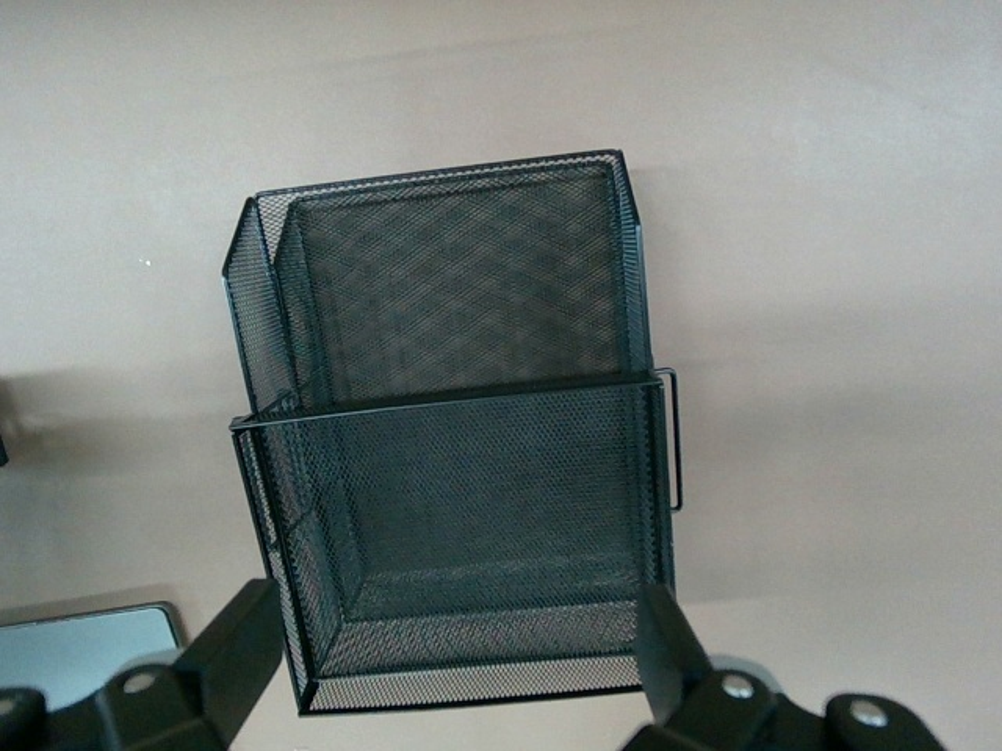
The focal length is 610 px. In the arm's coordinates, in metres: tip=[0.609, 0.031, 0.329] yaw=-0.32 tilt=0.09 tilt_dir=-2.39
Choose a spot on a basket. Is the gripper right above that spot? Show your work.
Basket: at (456, 393)
Going straight down, the gripper lands at: (504, 373)
Offset right in the image ≈ -0.025 m
Offset up in the image ≈ 0.012 m, ignoring height (the point only appears below the landing spot because of the viewpoint)
Image right, in the arm's axes = (cos(yaw), sin(yaw)) = (cos(-0.32), sin(-0.32)) = (0.949, -0.315)
Image up, in the arm's axes = (-sin(yaw), cos(yaw)) = (0.315, 0.949)
Move = offset right × image right + offset up × image up = -0.025 × (0.949, -0.315) + 0.012 × (0.315, 0.949) = (-0.020, 0.019) m
Target = tip + move = (0.609, 0.031) + (-0.020, 0.019) = (0.589, 0.050) m
Distance to move = √((-0.020)² + 0.019²) = 0.028 m
Lined up (within 0.02 m)? 0.028 ≥ 0.02, so no
